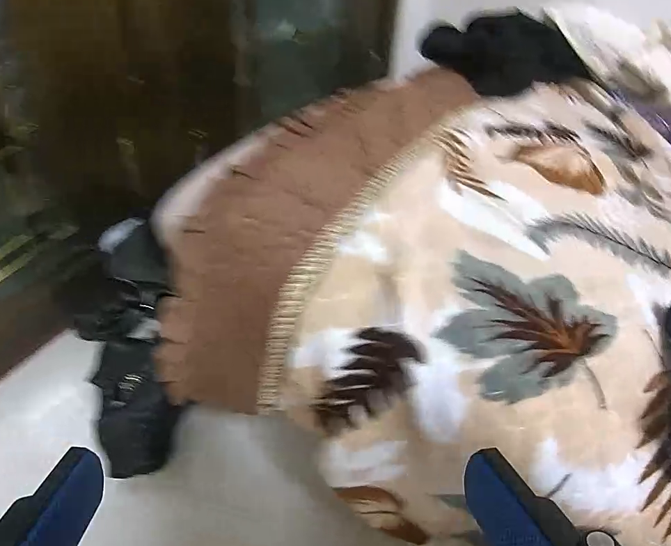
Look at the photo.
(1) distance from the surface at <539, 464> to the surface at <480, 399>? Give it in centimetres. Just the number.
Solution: 6.4
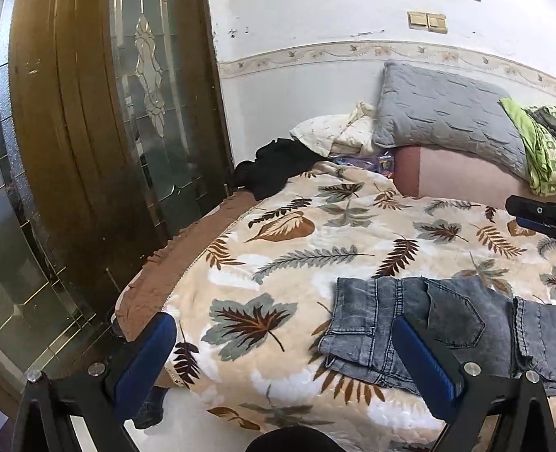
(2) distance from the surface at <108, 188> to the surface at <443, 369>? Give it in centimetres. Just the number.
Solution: 101.1
